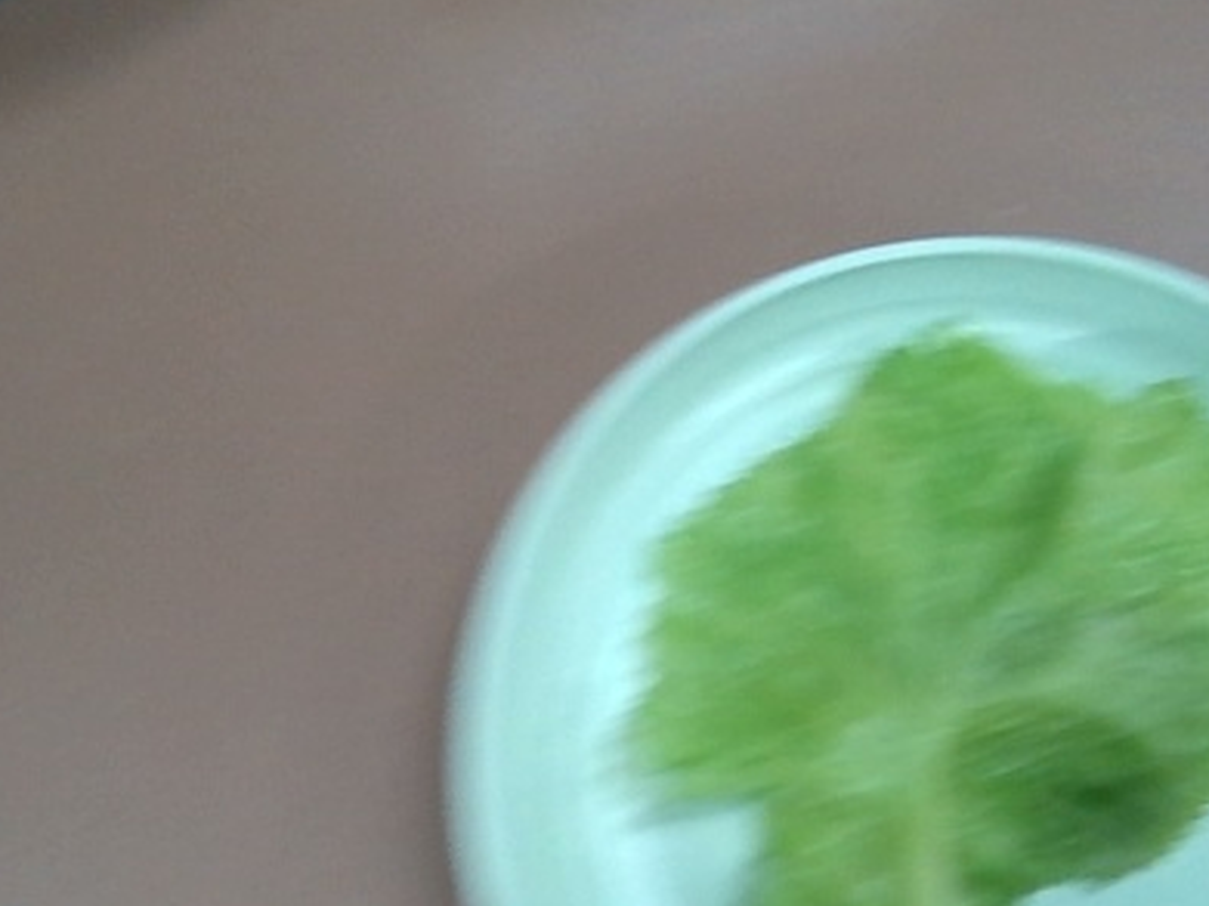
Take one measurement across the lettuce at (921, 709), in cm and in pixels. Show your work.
Real size ≈ 12.8 cm
Opposite edges: (745, 896), (1207, 409)
Apparent size = √((1207 − 745)² + (896 − 409)²) = 671 px
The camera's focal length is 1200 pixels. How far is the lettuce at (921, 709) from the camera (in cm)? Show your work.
Depth = focal length × real size / apparent size = 1200 × 12.8 / 671 = 22.9 cm
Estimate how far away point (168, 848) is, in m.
0.226
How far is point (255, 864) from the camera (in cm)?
22.6
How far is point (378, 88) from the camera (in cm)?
26.8
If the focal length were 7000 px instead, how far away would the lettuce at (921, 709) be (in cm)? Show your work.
Depth = focal length × real size / apparent size = 7000 × 12.8 / 671 = 133.5 cm
